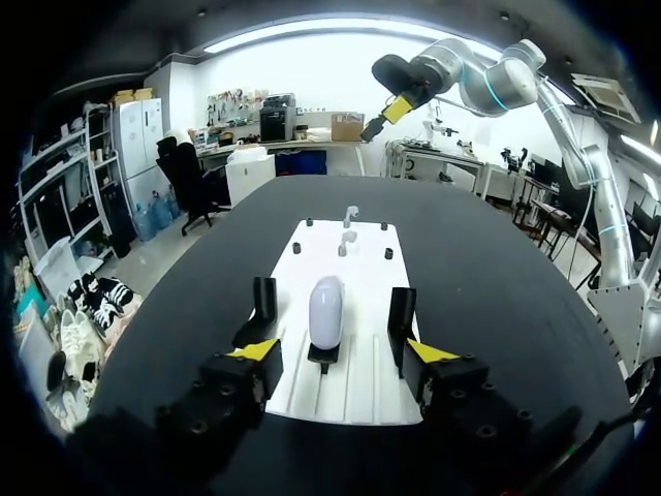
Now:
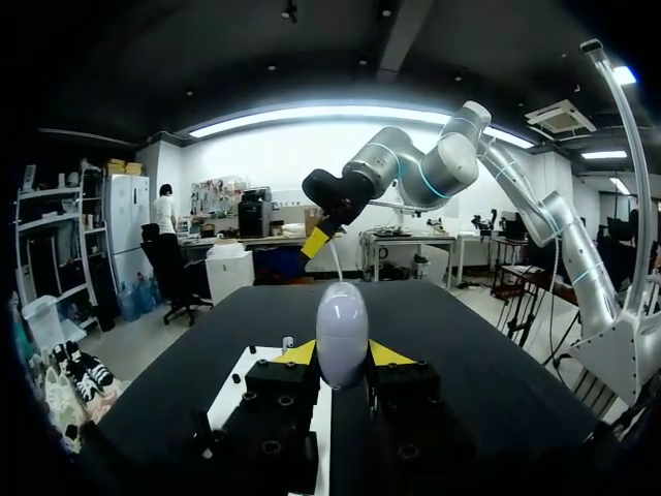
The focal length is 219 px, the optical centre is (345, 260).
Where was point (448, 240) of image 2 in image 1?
[476, 164]
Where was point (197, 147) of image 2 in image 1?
[212, 62]
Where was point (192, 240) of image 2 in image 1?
[210, 149]
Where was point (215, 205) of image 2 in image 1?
[234, 113]
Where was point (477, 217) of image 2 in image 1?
[507, 151]
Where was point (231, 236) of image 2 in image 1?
[252, 142]
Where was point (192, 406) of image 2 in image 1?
[242, 287]
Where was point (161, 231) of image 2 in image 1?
[179, 142]
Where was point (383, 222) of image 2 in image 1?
[413, 135]
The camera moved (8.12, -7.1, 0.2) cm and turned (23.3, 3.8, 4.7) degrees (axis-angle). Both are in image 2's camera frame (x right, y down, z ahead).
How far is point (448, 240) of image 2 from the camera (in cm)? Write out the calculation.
Same point in image 1: (476, 164)
Lens distortion: too large to triangulate
Depth by eye ~ 230.2 cm
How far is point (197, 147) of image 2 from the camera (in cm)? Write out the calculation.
Same point in image 1: (212, 62)
Lens distortion: too large to triangulate
Depth by eye ~ 281.2 cm
